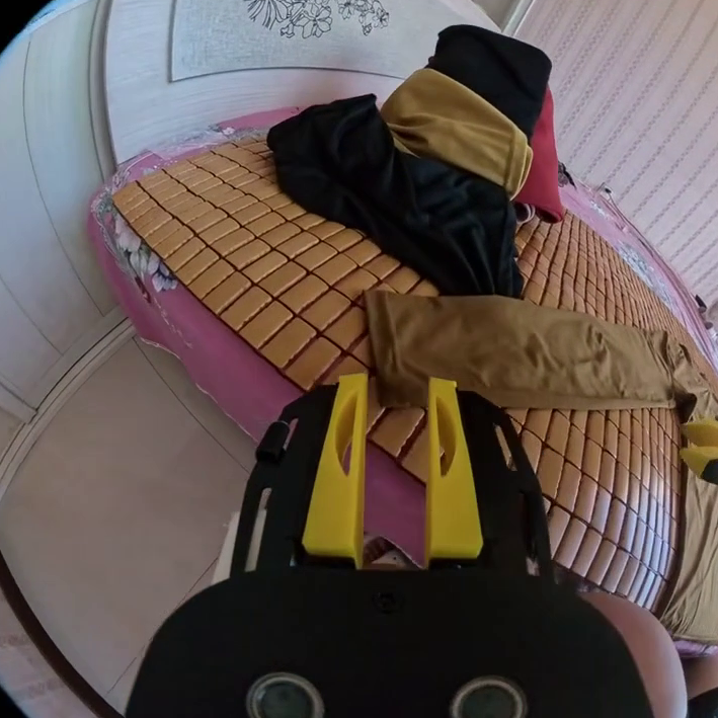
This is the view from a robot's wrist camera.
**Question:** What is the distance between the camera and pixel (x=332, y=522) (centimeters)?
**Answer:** Roughly 6.4 centimeters.

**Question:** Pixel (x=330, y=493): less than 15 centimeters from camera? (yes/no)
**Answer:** Yes.

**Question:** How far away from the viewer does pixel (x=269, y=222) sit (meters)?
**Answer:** Roughly 0.262 meters.

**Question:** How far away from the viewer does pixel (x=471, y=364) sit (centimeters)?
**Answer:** Roughly 21.3 centimeters.

